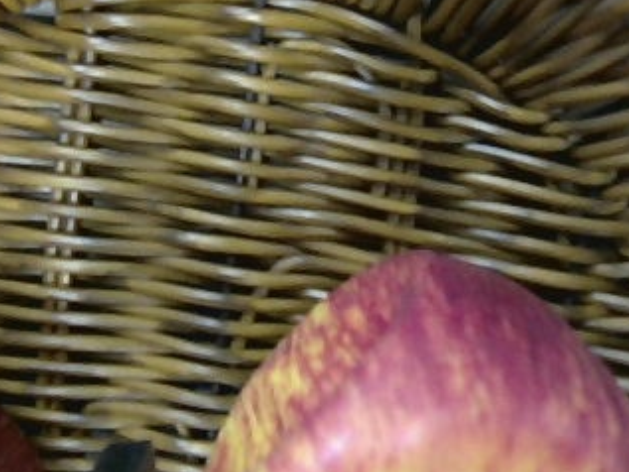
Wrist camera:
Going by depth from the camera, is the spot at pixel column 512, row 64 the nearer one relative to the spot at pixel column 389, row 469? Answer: No.
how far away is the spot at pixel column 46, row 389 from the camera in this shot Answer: The camera is 0.182 meters from the spot at pixel column 46, row 389.
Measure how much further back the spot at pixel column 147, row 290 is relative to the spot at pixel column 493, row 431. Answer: 0.059 meters behind.
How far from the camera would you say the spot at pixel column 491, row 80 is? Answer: Close to 0.167 meters.
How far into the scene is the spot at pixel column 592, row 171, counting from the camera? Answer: Looks like 0.169 meters.
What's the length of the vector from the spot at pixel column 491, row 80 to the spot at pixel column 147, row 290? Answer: I get 0.076 meters.
